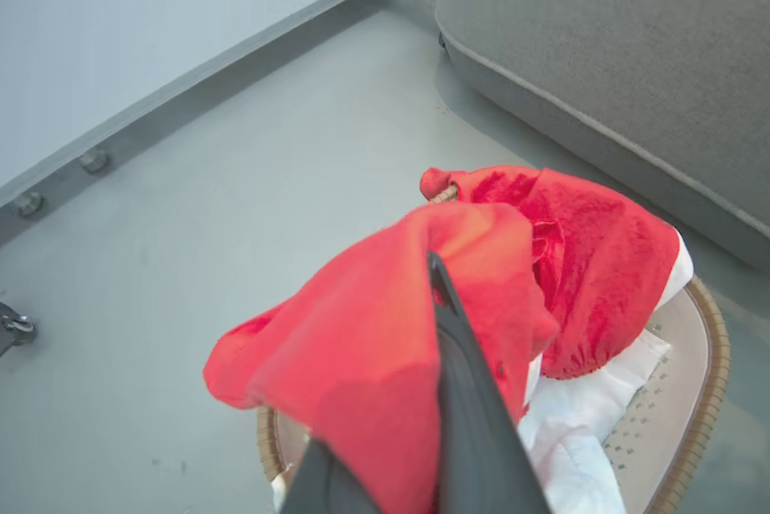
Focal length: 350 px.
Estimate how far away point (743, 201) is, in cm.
28.9
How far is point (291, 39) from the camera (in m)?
0.57
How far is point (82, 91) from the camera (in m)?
0.39
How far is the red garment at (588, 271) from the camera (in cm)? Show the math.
Real span ≈ 14.9 cm
Edges: (518, 166), (634, 339)
Span in the image = √((634 − 518)² + (339 − 166)²) = 208 px
Depth = focal length × real span ÷ span in the image = 350 × 14.9 ÷ 208 = 25.1 cm
